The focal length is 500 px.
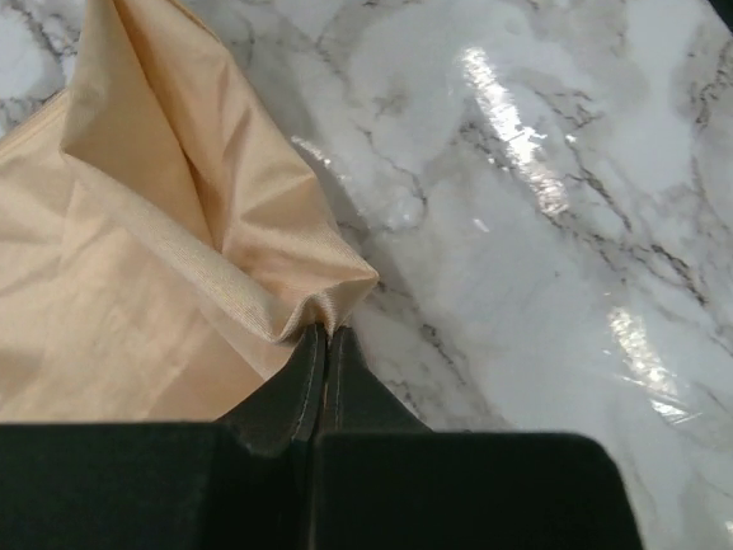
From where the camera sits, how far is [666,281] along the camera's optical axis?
205 millimetres

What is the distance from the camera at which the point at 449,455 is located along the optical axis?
0.032 metres

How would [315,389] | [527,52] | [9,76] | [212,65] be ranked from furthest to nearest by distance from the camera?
[9,76] > [527,52] > [212,65] > [315,389]

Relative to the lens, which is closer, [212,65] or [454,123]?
[212,65]

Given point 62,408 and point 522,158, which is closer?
point 522,158

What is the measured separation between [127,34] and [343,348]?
0.610 feet

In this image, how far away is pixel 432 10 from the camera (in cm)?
24.5

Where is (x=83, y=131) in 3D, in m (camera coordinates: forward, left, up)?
(0.196, 0.114, 0.058)

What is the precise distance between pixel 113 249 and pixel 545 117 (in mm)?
215

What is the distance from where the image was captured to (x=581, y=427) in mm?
203

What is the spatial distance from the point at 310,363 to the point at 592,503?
0.085m

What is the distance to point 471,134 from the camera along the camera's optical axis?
0.231 metres

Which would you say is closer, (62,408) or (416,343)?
(416,343)

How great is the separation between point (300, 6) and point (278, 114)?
0.061 m

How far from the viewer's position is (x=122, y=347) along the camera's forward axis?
23.8cm

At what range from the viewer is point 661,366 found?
0.657 ft

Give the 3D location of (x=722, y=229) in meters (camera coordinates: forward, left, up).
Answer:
(0.203, -0.144, 0.019)

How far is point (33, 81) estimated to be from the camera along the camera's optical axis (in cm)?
29.4

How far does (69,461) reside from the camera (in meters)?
0.032

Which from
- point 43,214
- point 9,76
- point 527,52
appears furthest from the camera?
point 9,76

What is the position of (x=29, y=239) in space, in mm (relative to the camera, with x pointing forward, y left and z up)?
(259, 179, 19)

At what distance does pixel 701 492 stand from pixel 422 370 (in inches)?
4.53

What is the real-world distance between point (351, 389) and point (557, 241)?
0.153m
